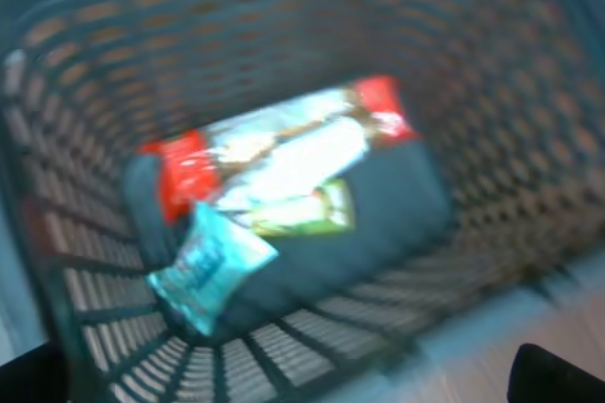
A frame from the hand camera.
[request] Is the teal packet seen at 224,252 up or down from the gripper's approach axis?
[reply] down
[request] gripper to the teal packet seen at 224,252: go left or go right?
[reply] left
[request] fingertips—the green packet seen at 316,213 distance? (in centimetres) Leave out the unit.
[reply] 35
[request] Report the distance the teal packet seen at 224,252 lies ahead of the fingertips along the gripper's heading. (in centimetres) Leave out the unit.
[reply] 26
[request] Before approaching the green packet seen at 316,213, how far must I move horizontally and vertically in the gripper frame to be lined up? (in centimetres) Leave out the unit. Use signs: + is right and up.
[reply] 4, -11
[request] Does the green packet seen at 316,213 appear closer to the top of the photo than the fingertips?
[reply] yes
